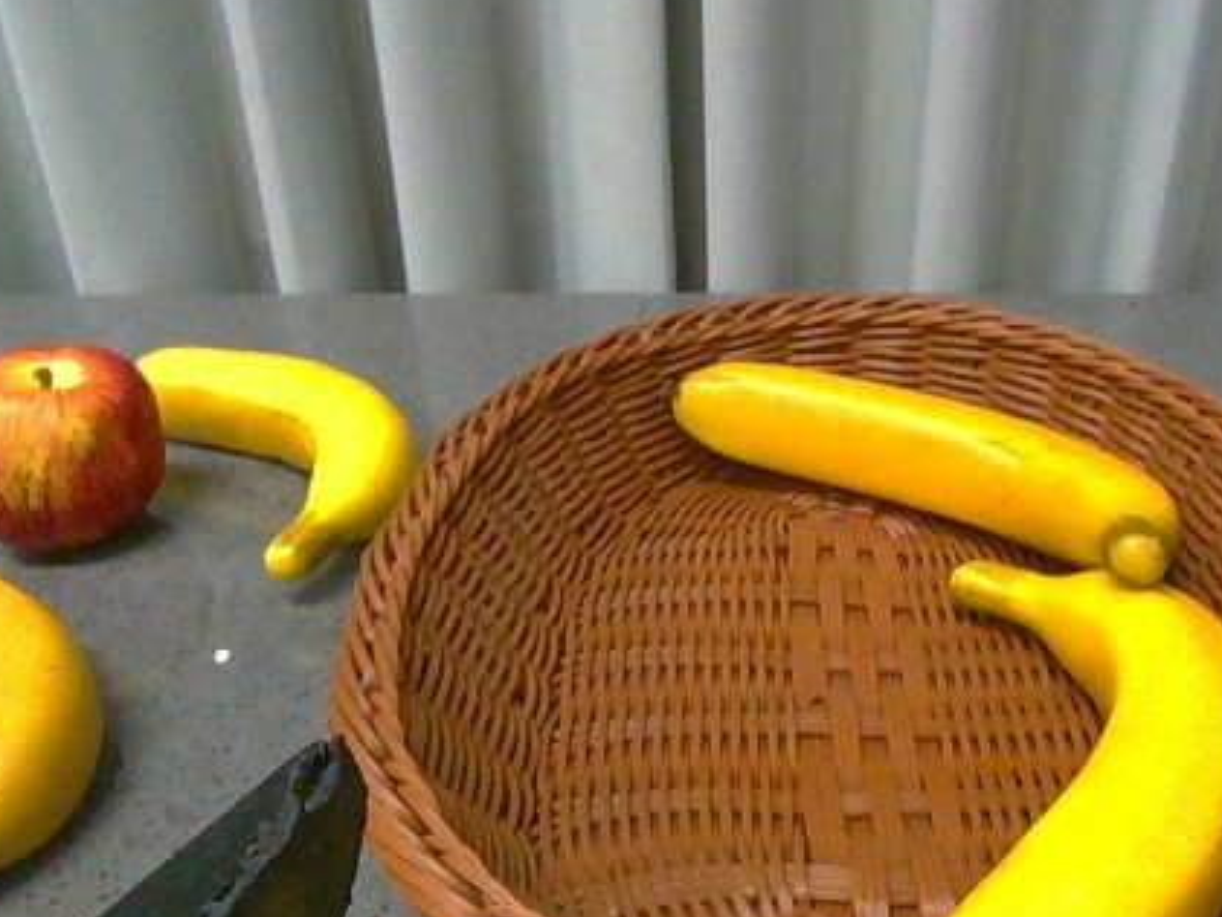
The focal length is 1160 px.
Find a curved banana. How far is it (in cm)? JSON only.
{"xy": [1118, 822], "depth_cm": 24.1}
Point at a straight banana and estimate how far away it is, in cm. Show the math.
Location: (930, 457)
Edges: (688, 376), (1179, 537)
Size in the image = √((1179 − 688)² + (537 − 376)²) = 517 px
True size ≈ 17.4 cm
Distance = focal length × true size / size in the image = 1160 × 17.4 / 517 = 39.0 cm
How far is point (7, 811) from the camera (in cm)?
28.1
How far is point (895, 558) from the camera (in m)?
0.39
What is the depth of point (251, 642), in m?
0.37
